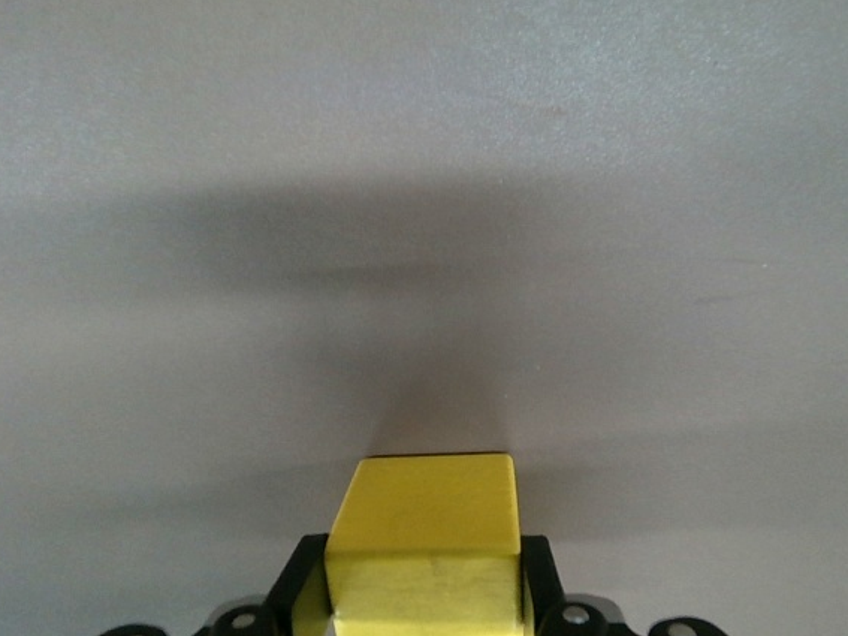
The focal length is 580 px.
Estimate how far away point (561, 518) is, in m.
0.186
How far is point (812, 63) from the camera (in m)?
0.141
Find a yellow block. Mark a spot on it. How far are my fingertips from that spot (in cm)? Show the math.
Where the fingertips would meet: at (424, 563), depth: about 16.4 cm
Yellow block: at (424, 537), depth: about 14.1 cm
Ahead = object depth - fingertip depth = 14.1 - 16.4 = -2.3 cm
Right of the fingertips: about 0.1 cm
Down from the fingertips: about -1.4 cm
Distance = sqrt(ahead^2 + right^2 + down^2) = sqrt((-2.3)^2 + 0.1^2 + (-1.4)^2) = 2.7 cm
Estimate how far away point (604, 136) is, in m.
0.149
